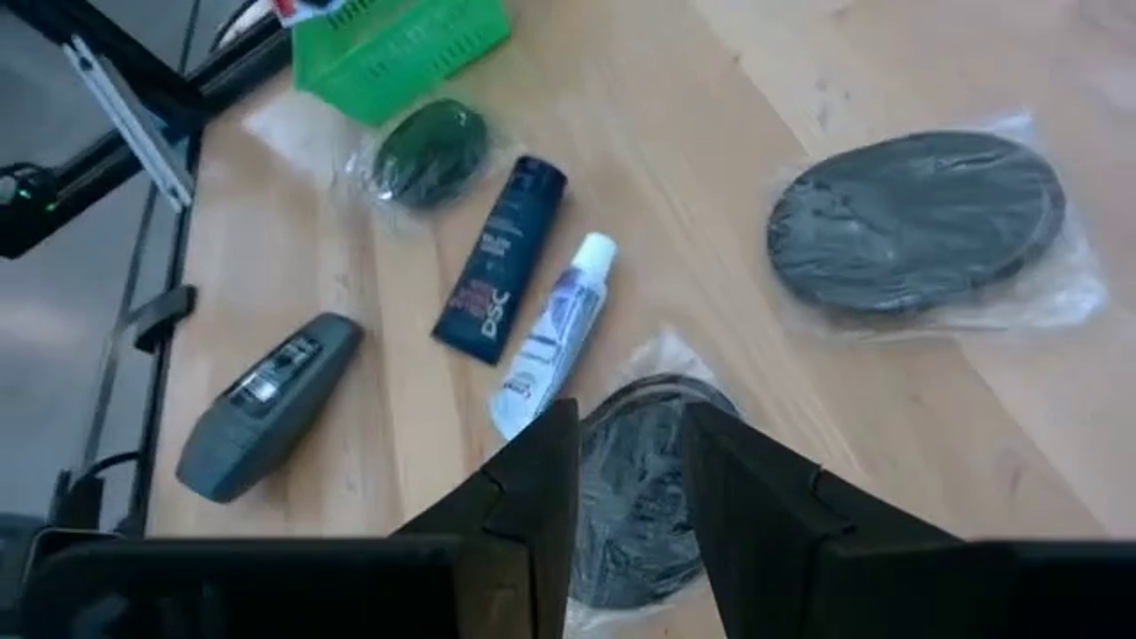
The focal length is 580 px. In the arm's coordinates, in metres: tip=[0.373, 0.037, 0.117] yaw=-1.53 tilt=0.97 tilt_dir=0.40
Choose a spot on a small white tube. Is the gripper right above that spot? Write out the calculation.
Small white tube: at (542, 364)
Spot straight below the gripper: (756, 532)
Gap right in the image ≈ -0.074 m
Gap up in the image ≈ 0.071 m
Image right, in the arm's axes = (cos(yaw), sin(yaw)) = (cos(-1.53), sin(-1.53)) = (0.041, -0.999)
Image up, in the arm's axes = (-sin(yaw), cos(yaw)) = (0.999, 0.041)
Move = gap right × image right + gap up × image up = -0.074 × (0.041, -0.999) + 0.071 × (0.999, 0.041) = (0.068, 0.077) m
Goal = tip + move = (0.373, 0.037) + (0.068, 0.077) = (0.441, 0.114) m
Distance to move = √(0.068² + 0.077²) = 0.103 m
Lined up (within 0.02 m)? 0.103 ≥ 0.02, so no
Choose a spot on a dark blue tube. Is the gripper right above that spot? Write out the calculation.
Dark blue tube: at (480, 313)
Spot straight below the gripper: (756, 532)
Gap right in the image ≈ -0.114 m
Gap up in the image ≈ 0.111 m
Image right, in the arm's axes = (cos(yaw), sin(yaw)) = (cos(-1.53), sin(-1.53)) = (0.041, -0.999)
Image up, in the arm's axes = (-sin(yaw), cos(yaw)) = (0.999, 0.041)
Move = gap right × image right + gap up × image up = -0.114 × (0.041, -0.999) + 0.111 × (0.999, 0.041) = (0.106, 0.118) m
Goal = tip + move = (0.373, 0.037) + (0.106, 0.118) = (0.479, 0.155) m
Distance to move = √(0.106² + 0.118²) = 0.159 m
Lined up (within 0.02 m)? 0.159 ≥ 0.02, so no
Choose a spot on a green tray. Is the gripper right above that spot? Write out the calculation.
Green tray: at (377, 52)
Spot straight below the gripper: (756, 532)
Gap right in the image ≈ -0.182 m
Gap up in the image ≈ 0.302 m
Image right, in the arm's axes = (cos(yaw), sin(yaw)) = (cos(-1.53), sin(-1.53)) = (0.041, -0.999)
Image up, in the arm's axes = (-sin(yaw), cos(yaw)) = (0.999, 0.041)
Move = gap right × image right + gap up × image up = -0.182 × (0.041, -0.999) + 0.302 × (0.999, 0.041) = (0.294, 0.194) m
Goal = tip + move = (0.373, 0.037) + (0.294, 0.194) = (0.667, 0.231) m
Distance to move = √(0.294² + 0.194²) = 0.352 m
Lined up (within 0.02 m)? 0.352 ≥ 0.02, so no
